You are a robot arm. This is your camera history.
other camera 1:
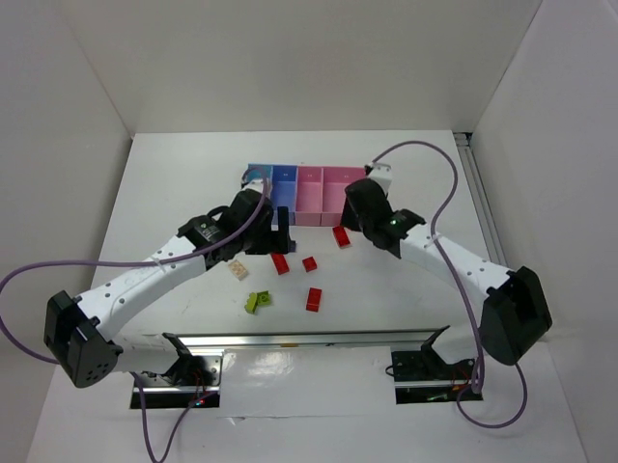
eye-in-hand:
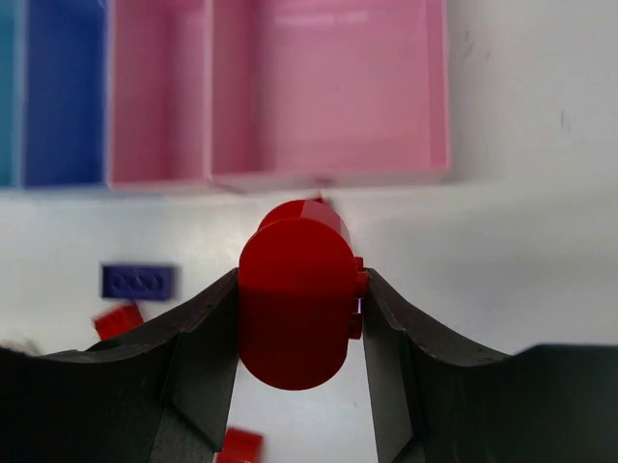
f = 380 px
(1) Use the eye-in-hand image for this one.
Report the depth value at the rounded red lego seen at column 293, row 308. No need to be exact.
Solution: Estimated at 13 cm.
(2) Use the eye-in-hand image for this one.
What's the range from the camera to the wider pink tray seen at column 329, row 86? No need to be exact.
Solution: It's roughly 30 cm from the lens.
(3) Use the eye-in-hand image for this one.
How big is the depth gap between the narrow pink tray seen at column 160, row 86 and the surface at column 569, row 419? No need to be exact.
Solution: 28 cm.
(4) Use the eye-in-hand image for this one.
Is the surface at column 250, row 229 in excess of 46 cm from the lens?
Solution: no
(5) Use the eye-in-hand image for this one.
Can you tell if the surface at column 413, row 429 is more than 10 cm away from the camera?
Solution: no
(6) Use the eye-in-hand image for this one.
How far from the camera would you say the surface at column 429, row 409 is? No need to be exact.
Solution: 6 cm from the camera.
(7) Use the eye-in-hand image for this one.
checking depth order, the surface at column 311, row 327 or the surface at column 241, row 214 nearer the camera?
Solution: Pretty sure it's the surface at column 311, row 327.
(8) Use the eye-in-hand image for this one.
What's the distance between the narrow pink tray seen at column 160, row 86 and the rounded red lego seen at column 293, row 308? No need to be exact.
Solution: Estimated: 26 cm.
